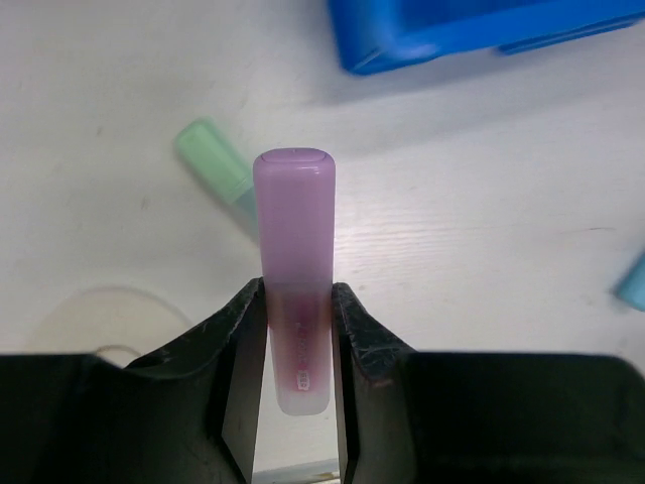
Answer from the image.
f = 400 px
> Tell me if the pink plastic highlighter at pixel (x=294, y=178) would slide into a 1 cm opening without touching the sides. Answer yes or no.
no
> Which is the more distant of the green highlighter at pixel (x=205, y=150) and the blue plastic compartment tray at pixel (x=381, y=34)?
the green highlighter
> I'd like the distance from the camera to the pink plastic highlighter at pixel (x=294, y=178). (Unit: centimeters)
11.3 cm
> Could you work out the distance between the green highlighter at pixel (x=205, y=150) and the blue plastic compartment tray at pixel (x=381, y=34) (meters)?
0.108 m
